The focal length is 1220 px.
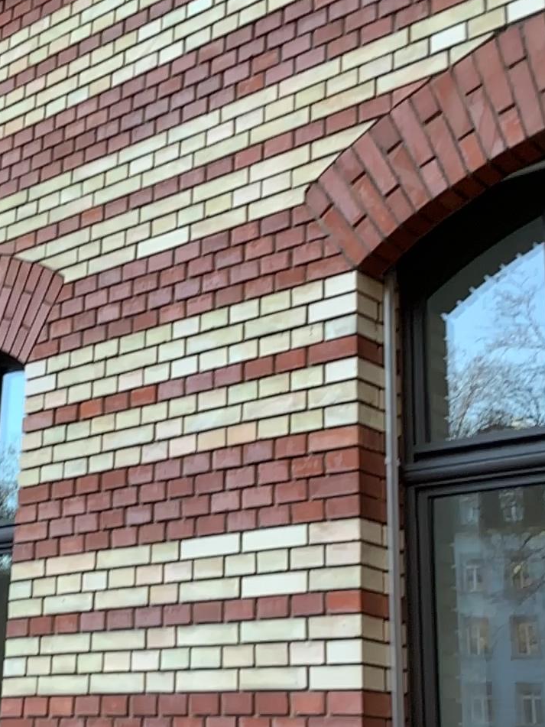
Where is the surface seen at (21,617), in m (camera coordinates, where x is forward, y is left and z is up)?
(4.32, 0.90, -0.91)

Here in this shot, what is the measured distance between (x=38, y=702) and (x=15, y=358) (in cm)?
132

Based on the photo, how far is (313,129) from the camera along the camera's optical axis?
13.3 feet

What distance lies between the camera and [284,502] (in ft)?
12.3

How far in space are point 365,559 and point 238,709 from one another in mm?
601

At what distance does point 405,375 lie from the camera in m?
4.15

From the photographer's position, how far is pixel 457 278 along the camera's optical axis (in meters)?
3.98

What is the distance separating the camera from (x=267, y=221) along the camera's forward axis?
4077 mm

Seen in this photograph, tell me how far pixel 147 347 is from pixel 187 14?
1324 millimetres

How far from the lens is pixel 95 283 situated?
4.51 meters

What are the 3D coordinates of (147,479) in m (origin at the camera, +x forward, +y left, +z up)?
(4.10, 0.42, -0.39)

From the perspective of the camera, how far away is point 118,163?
463cm

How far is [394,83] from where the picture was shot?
389 cm

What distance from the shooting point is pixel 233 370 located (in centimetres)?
400

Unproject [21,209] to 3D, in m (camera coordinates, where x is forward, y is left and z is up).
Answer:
(4.90, 1.02, 0.62)
